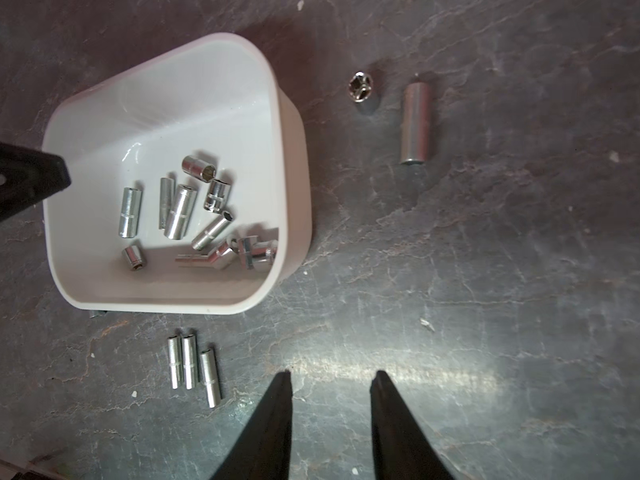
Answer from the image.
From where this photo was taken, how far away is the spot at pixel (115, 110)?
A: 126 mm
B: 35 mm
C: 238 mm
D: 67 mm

C

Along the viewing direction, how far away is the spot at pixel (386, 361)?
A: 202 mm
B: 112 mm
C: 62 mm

A

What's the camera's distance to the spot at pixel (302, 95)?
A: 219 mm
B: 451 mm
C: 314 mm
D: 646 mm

A

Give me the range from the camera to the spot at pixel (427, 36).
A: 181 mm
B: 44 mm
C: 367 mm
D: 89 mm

A

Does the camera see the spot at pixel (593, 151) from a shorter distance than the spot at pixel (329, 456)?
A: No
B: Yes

B

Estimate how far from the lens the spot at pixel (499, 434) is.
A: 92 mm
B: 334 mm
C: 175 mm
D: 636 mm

C

